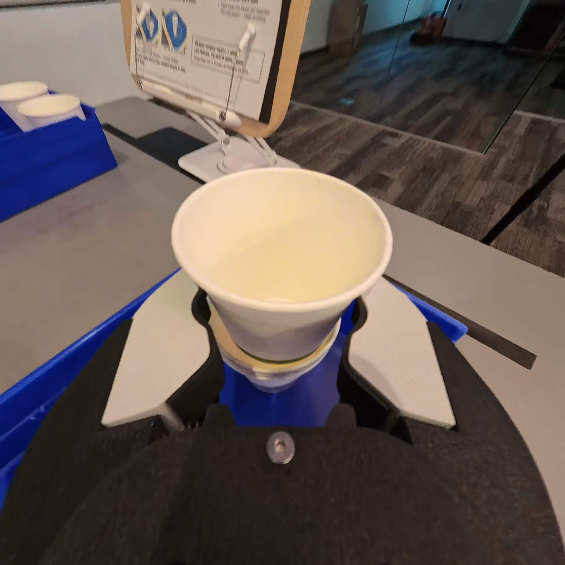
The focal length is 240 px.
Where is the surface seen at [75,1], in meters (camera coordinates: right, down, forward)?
(-1.688, -2.294, 1.936)

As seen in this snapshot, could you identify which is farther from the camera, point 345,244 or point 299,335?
point 345,244

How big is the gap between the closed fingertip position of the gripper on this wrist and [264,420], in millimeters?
166

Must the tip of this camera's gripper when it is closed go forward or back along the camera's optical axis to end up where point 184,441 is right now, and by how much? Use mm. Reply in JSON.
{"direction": "back", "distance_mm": 94}

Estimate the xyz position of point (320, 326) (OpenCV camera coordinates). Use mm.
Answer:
(16, 18, 97)

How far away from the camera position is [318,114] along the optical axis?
253.4 centimetres

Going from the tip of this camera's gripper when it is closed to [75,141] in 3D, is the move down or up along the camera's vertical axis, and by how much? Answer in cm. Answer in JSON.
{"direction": "up", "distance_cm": 23.5}

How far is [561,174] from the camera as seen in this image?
1843 millimetres

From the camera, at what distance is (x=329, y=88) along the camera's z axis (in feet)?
10.072

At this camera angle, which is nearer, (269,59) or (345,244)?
(345,244)

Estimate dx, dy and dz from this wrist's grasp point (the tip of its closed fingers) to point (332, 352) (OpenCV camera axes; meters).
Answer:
(0.057, 0.088, 0.123)

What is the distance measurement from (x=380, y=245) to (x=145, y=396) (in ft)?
0.309

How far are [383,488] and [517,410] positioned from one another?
0.303m

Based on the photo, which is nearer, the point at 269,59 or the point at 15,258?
the point at 269,59

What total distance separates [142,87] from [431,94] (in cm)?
387.5

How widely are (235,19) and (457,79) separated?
4671 mm

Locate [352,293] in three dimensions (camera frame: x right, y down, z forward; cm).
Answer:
(2.3, 0.4, 7.9)

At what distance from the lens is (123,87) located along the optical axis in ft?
7.852

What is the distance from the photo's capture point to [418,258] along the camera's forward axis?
1.159 feet

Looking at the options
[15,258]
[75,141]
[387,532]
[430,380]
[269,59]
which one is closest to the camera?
[387,532]

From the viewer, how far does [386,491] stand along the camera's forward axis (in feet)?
0.141

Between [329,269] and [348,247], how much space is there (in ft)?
0.061

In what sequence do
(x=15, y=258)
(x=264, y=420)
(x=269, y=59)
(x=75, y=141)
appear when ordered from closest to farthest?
(x=264, y=420), (x=269, y=59), (x=15, y=258), (x=75, y=141)

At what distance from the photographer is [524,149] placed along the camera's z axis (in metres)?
2.080

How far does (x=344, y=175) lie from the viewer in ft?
5.939

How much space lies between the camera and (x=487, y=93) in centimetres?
296.2

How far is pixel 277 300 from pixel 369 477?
0.396 ft
